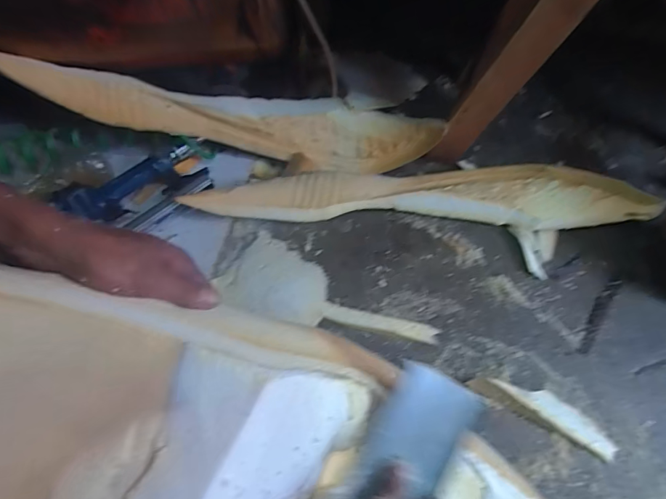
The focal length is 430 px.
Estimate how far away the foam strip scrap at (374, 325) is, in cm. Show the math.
Edge pixels: (322, 309), (436, 336)
Physical size ≈ 17.2 cm
Apparent size = √((436 - 322)² + (336 - 309)²) = 117 px
Depth = focal length × physical size / apparent size = 430 × 17.2 / 117 = 63.2 cm
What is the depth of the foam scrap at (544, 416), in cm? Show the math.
Edge pixels: (474, 378), (615, 455)
Physical size ≈ 21.6 cm
Apparent size = √((615 - 474)² + (455 - 378)²) = 161 px
Depth = focal length × physical size / apparent size = 430 × 21.6 / 161 = 57.7 cm
